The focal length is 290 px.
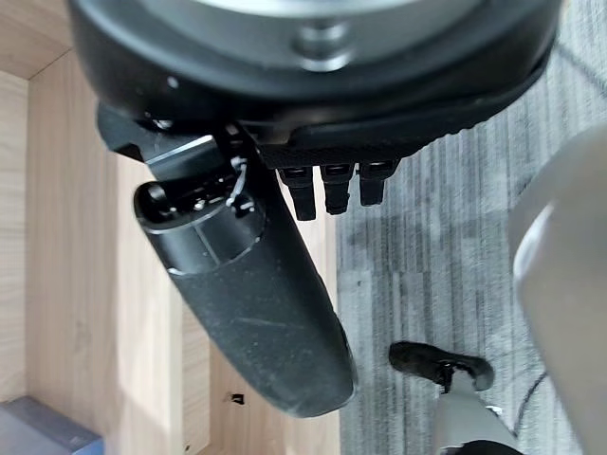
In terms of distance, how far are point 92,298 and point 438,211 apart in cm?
60.2

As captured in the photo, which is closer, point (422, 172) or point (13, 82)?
point (13, 82)

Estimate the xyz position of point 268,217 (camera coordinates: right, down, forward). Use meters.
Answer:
(-0.007, -0.004, 0.064)

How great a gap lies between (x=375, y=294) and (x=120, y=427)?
20.15 inches

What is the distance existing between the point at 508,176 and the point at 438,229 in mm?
156

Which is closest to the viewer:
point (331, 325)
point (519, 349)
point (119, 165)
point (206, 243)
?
point (206, 243)

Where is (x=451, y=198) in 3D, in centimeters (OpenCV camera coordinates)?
(30.8, -7.7, 58.9)

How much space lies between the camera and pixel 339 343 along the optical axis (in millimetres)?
85

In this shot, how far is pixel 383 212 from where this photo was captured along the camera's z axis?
0.650 metres

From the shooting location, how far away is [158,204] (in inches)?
2.45

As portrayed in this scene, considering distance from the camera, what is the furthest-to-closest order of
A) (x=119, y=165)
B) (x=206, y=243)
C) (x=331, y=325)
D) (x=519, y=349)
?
(x=519, y=349) → (x=119, y=165) → (x=331, y=325) → (x=206, y=243)

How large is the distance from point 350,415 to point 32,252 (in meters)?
0.691

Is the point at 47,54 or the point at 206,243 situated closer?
the point at 206,243

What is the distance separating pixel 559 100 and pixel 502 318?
0.412 metres

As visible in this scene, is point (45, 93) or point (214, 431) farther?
point (214, 431)

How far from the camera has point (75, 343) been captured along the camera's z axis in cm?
33.9

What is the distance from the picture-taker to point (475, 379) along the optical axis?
0.536 metres

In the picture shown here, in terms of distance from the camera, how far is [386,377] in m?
0.646

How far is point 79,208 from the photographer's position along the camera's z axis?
1.143ft

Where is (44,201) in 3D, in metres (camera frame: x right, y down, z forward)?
(-0.347, -0.047, 0.389)

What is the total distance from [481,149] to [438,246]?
0.682ft

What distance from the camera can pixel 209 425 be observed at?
628 millimetres

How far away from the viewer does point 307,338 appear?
76 millimetres
